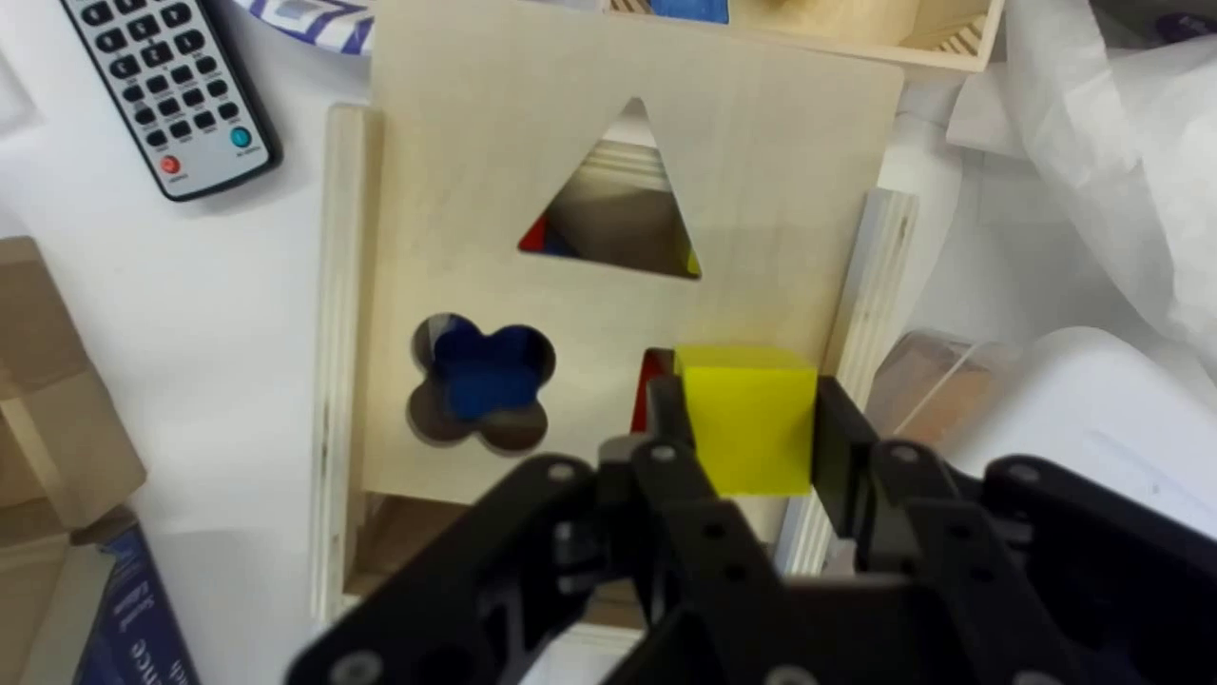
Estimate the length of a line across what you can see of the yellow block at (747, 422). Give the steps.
Actual span ≈ 2.7 cm
Edge pixels: (690, 421), (813, 424)
Apparent span = √((813 - 690)² + (424 - 421)²) = 123 px
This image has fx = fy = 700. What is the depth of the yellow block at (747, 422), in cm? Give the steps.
Distance from the camera = focal length × actual span / apparent span = 700 × 2.7 / 123 = 15.4 cm
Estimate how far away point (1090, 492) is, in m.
0.12
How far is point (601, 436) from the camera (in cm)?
19.1
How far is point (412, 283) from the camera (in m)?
0.18
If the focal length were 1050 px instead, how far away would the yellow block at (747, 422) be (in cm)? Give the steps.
Distance from the camera = focal length × actual span / apparent span = 1050 × 2.7 / 123 = 23.0 cm
